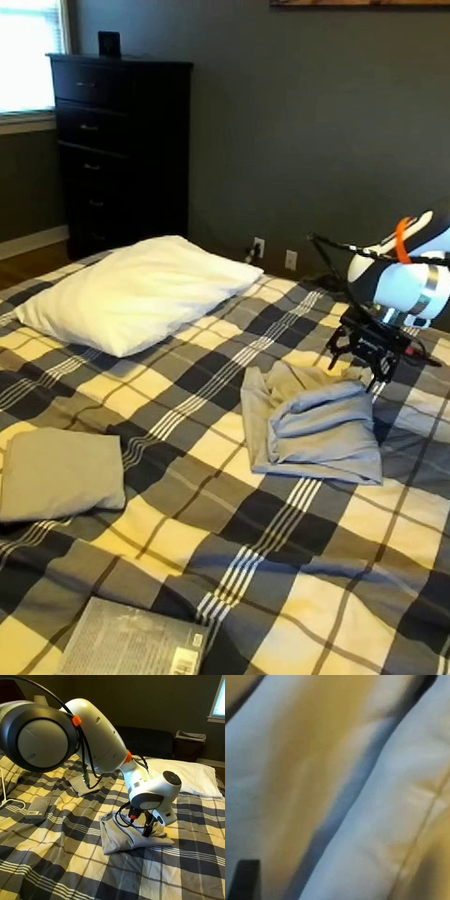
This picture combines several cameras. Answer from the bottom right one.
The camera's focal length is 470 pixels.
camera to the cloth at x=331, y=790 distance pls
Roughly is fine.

approx. 18 centimetres

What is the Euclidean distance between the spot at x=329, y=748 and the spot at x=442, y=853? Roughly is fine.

approx. 6 centimetres

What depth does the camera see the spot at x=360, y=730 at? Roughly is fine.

approx. 19 centimetres

